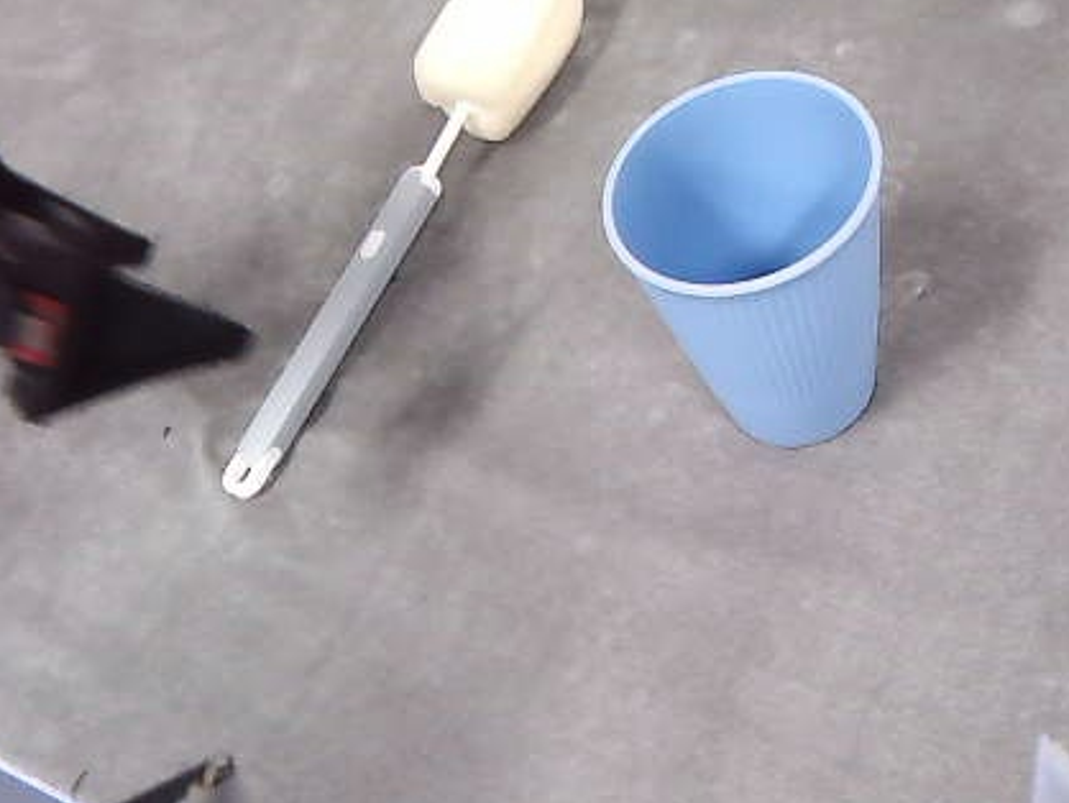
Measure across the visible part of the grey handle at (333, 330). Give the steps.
True size ~ 16.4 cm
Opposite edges: (233, 495), (429, 174)
Size in pixels = sqrt((429 - 233)**2 + (495 - 174)**2) = 376 px
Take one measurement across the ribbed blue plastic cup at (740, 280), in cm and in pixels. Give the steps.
True size ~ 11.2 cm
Opposite edges: (738, 422), (744, 74)
Size in pixels = sqrt((744 - 738)**2 + (422 - 74)**2) = 348 px
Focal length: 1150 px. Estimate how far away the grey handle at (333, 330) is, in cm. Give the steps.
Distance = focal length * true size / size in pixels = 1150 * 16.4 / 376 = 50.2 cm
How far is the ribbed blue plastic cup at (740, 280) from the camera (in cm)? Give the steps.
Distance = focal length * true size / size in pixels = 1150 * 11.2 / 348 = 37.0 cm
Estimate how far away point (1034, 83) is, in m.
0.456
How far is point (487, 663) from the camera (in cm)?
41.5
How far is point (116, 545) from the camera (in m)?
0.488
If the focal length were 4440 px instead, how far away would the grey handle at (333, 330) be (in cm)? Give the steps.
Distance = focal length * true size / size in pixels = 4440 * 16.4 / 376 = 193.7 cm
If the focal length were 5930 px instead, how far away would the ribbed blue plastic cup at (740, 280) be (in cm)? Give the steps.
Distance = focal length * true size / size in pixels = 5930 * 11.2 / 348 = 190.9 cm
